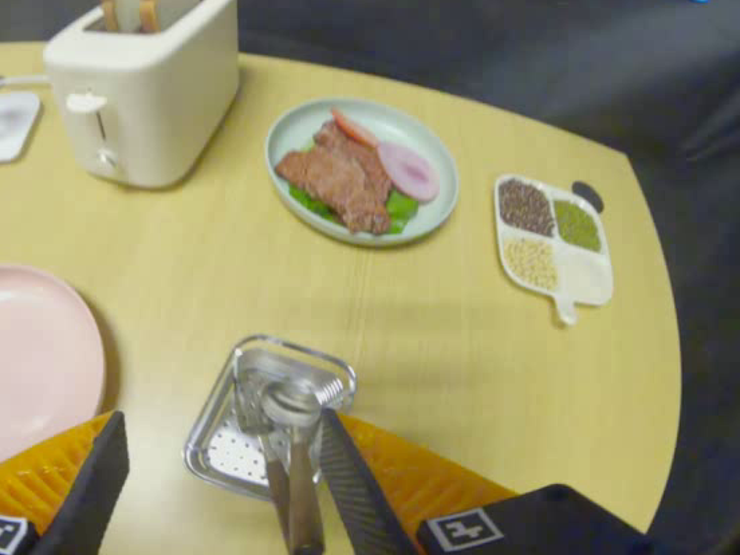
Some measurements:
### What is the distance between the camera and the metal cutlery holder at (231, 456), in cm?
28.8

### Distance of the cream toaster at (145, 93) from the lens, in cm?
28.7

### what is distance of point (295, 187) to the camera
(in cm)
42.1

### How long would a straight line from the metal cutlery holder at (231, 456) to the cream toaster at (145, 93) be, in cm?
33.4

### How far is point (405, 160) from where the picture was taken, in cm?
47.6

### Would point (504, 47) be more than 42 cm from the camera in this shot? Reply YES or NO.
YES

